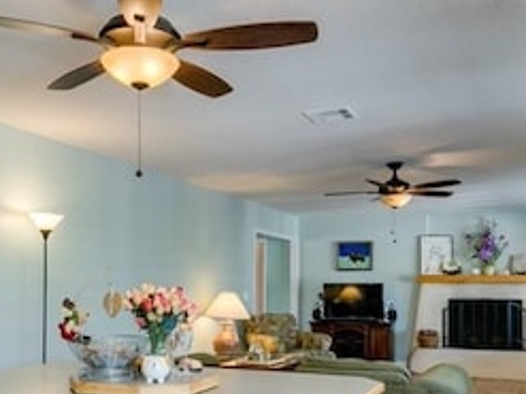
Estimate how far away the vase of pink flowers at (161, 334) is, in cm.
242.8
